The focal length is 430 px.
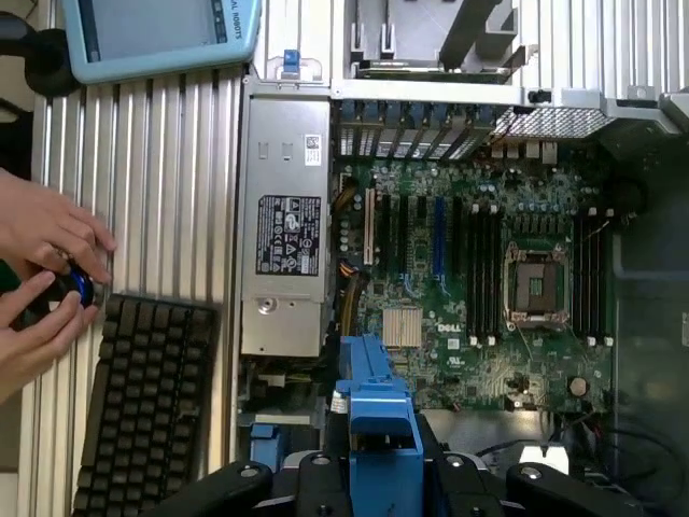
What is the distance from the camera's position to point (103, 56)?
0.48 meters

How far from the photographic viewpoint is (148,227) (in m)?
0.50

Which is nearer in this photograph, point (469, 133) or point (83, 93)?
point (469, 133)

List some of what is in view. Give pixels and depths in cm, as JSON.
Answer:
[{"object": "keyboard", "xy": [140, 409], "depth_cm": 46.5}, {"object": "tablet", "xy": [162, 32], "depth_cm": 48.4}, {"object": "motherboard", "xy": [484, 280], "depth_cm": 48.8}, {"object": "disk", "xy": [377, 425], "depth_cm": 10.8}]

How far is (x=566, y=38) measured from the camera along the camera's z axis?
0.52 meters

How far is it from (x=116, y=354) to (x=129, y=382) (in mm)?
34

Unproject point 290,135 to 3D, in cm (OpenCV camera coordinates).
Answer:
(-4.3, -10.4, 34.3)

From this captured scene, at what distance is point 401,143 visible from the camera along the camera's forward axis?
1.432 ft

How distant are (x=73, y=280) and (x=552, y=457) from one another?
0.54 m

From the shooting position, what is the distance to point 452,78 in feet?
1.45

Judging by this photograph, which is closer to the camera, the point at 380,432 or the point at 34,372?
the point at 380,432

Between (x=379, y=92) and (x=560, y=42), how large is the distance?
0.33 metres

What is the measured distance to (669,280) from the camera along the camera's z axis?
1.340 feet

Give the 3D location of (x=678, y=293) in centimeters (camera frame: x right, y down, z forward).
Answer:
(31.7, 2.8, 39.7)

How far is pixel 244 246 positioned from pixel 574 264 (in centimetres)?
37.9

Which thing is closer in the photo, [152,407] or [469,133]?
[469,133]

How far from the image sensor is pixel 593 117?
379 mm

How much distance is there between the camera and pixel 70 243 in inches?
18.06
